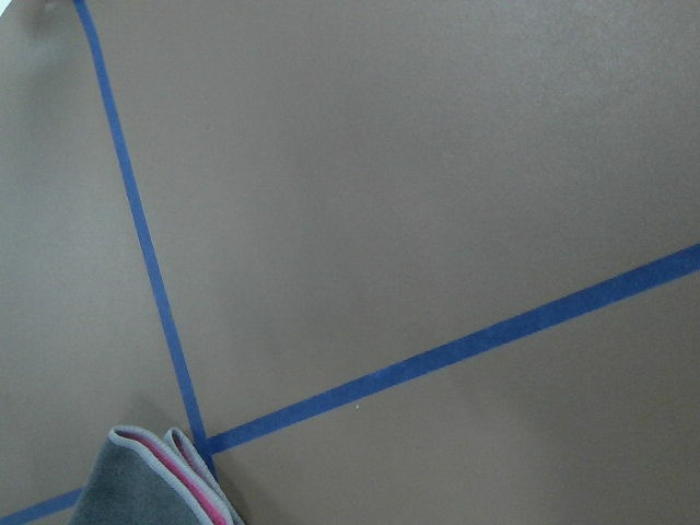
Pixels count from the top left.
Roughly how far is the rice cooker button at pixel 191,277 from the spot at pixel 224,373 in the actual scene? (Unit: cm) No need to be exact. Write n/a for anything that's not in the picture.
n/a
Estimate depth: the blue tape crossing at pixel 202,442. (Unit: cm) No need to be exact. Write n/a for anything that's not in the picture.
30
